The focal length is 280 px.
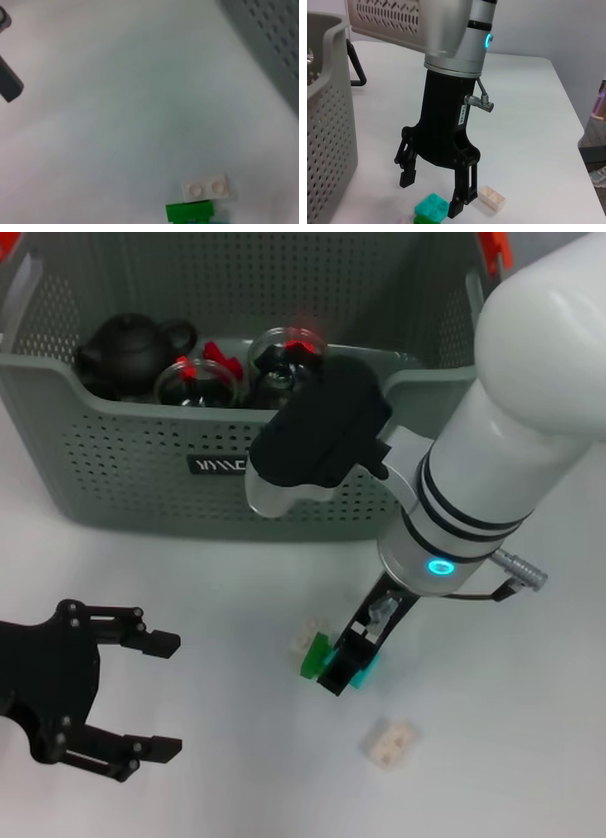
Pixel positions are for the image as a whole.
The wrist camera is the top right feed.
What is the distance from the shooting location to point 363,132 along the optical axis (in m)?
0.449

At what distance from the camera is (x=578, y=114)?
2.982ft

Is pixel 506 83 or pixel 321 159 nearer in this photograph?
pixel 321 159

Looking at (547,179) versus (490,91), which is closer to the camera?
(547,179)

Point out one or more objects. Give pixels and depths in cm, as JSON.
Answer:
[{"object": "bin wall", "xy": [327, 139], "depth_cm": 27.9}, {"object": "teal block", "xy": [431, 207], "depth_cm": 32.1}]

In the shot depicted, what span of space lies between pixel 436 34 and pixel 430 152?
11.4 cm

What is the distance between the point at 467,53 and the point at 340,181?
20.6cm

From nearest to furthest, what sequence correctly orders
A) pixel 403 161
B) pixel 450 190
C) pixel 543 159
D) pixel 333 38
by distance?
pixel 333 38 → pixel 403 161 → pixel 450 190 → pixel 543 159

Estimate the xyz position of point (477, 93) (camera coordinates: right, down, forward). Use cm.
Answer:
(5.1, -4.3, 59.3)

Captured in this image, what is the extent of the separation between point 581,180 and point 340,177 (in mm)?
305

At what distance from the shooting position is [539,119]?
1.700ft

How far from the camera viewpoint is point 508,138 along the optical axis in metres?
0.461

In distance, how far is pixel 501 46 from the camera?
82.4 centimetres

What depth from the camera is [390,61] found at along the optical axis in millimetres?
717

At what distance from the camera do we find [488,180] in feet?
1.231

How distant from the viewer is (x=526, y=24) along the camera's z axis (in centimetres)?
78.9

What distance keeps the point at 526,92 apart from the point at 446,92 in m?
0.411

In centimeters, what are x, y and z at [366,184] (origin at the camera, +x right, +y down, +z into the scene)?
(-10.7, 8.8, 35.6)
